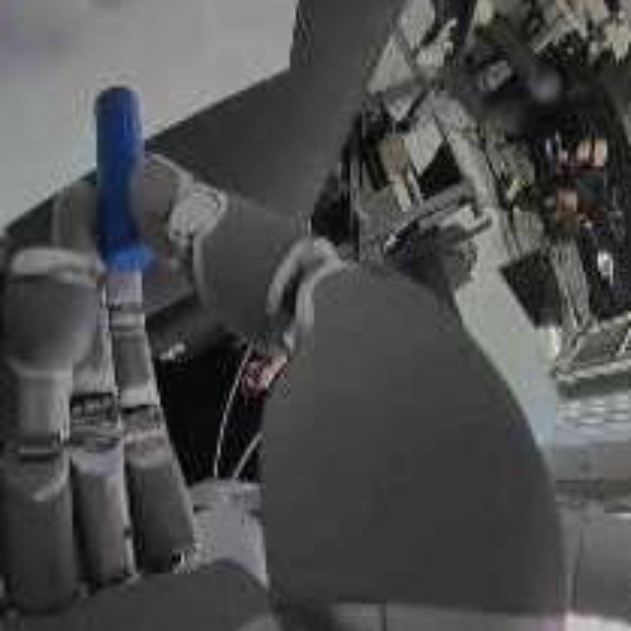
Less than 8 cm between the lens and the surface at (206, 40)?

no

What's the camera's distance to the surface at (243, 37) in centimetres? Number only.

19.2

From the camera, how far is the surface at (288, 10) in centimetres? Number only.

19.4

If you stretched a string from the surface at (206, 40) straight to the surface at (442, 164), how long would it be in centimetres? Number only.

151.2

